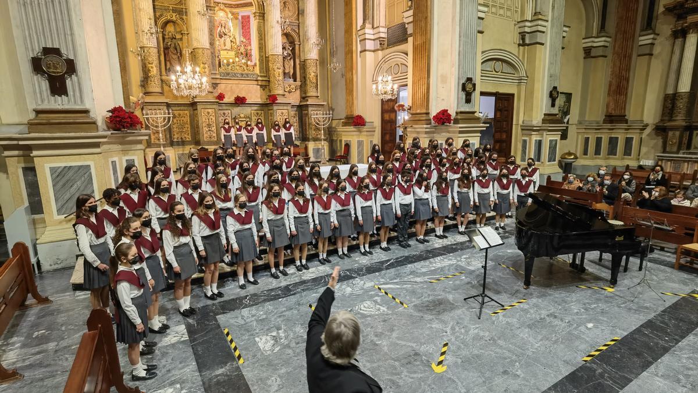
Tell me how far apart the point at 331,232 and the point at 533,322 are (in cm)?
381

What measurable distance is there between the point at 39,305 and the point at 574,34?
868 inches

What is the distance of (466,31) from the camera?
41.5ft

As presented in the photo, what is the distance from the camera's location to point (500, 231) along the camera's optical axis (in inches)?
368

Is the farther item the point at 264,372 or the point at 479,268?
the point at 479,268

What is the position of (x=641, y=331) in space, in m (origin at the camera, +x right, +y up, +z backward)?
(3.97, -1.83, -4.96)

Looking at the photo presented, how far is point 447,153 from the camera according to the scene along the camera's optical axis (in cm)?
1143

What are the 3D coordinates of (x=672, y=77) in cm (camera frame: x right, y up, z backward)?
(1379, 505, -1553)

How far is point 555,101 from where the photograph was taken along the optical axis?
49.5ft

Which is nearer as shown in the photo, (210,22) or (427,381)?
(427,381)

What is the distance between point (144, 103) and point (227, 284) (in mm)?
11423

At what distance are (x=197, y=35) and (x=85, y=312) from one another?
13.0 m

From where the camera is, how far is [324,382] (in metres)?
2.18

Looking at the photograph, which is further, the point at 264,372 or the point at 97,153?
the point at 97,153

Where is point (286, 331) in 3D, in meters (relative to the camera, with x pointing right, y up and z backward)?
(-0.86, -1.85, -4.99)

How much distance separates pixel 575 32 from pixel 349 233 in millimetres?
17388

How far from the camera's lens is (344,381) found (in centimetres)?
213

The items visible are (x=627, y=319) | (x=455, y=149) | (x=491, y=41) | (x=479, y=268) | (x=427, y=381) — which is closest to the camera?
(x=427, y=381)

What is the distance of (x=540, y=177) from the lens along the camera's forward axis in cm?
1508

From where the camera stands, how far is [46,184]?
6.80m

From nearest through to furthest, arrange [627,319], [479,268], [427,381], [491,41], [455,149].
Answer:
[427,381]
[627,319]
[479,268]
[455,149]
[491,41]

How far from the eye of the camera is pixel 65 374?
4.15 m

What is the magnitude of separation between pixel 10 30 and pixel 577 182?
13.5m
